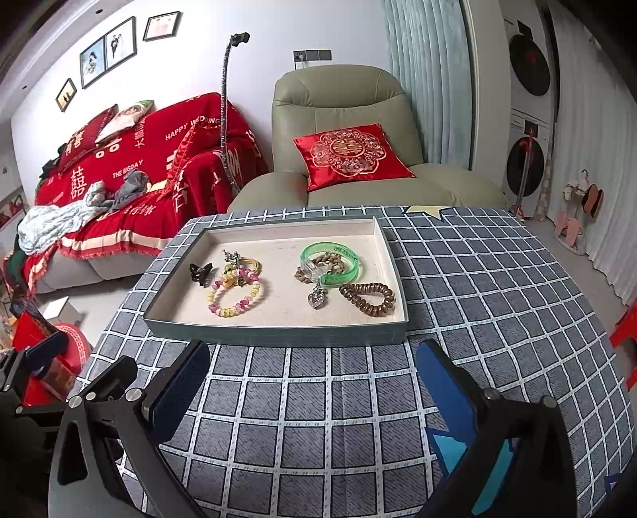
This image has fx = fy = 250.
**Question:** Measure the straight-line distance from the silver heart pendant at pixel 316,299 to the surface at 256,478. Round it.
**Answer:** 0.20 m

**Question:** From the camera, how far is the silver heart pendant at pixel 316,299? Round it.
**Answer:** 0.28 m

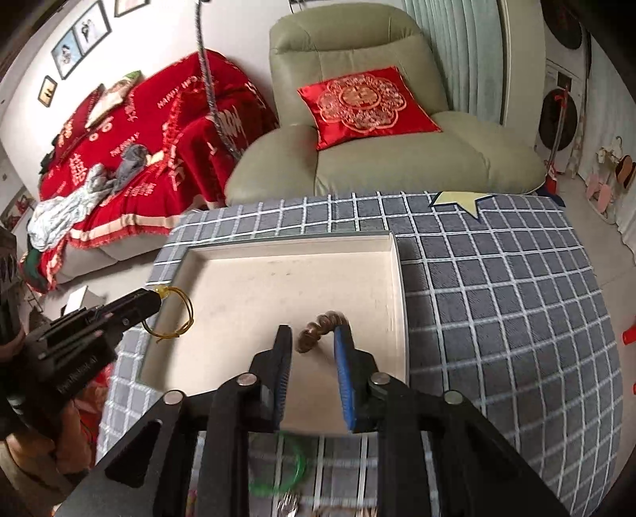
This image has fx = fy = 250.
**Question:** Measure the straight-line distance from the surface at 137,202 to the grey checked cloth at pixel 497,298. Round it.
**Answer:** 1.22 m

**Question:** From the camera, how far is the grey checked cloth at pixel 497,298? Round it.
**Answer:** 0.22 m

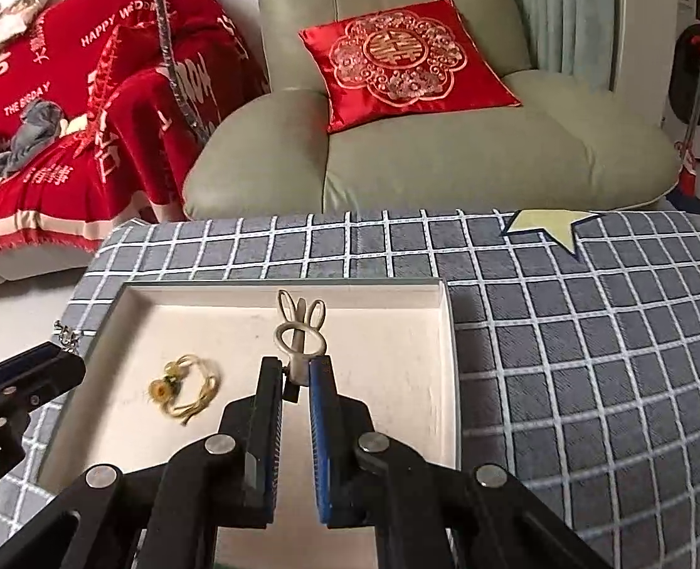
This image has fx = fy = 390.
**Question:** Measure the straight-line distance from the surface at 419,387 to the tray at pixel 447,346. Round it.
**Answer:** 0.03 m

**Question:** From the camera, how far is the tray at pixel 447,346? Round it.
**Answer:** 0.26 m

